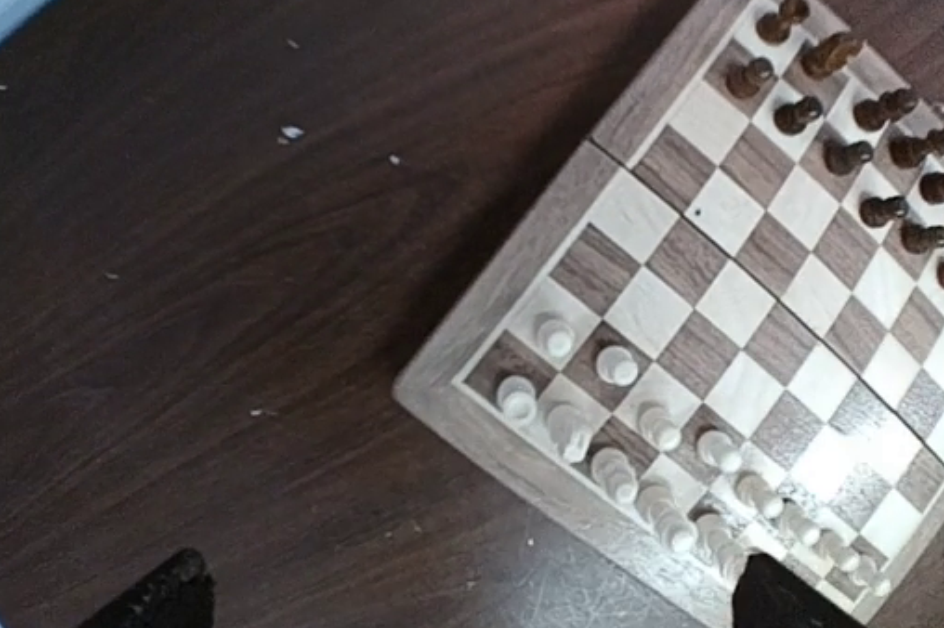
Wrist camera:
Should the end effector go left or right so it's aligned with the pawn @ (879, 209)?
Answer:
right
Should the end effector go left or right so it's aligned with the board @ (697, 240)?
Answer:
right
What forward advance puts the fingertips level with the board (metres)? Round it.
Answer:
0.19 metres
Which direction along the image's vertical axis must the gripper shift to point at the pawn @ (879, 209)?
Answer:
up
